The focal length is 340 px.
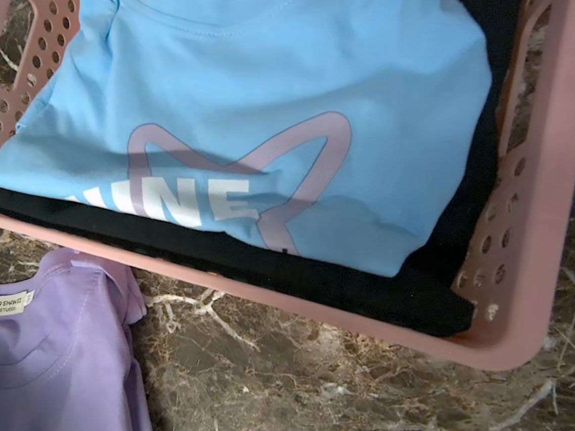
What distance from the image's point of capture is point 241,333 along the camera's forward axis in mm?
227

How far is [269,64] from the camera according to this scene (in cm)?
21.6

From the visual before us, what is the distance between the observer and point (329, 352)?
0.223m

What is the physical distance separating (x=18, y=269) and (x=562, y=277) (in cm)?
38.0

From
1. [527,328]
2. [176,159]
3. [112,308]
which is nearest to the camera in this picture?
[527,328]

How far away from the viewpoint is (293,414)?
0.214 metres

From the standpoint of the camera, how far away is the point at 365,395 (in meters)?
0.217

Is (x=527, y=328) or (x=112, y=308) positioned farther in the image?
(x=112, y=308)

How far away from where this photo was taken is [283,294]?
0.154 meters

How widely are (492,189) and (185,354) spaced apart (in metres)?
0.197

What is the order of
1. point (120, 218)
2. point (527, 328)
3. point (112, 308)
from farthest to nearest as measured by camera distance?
point (112, 308) > point (120, 218) > point (527, 328)

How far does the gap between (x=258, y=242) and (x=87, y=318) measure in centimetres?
15.7

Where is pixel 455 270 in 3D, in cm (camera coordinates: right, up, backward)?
(8.1, -2.7, -19.5)

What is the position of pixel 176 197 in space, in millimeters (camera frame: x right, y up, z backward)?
(-57, 9, -168)

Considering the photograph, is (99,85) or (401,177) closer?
(401,177)

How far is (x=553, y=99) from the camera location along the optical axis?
0.562 feet

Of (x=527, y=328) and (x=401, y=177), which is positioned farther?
(x=401, y=177)

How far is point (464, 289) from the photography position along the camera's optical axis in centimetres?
18.8

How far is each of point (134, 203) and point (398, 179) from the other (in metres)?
0.133

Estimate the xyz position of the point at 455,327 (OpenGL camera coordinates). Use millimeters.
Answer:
(67, -45, -158)

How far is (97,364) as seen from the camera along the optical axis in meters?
0.211

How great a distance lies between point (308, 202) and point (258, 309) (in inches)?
3.31

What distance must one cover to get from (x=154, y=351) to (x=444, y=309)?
182 mm
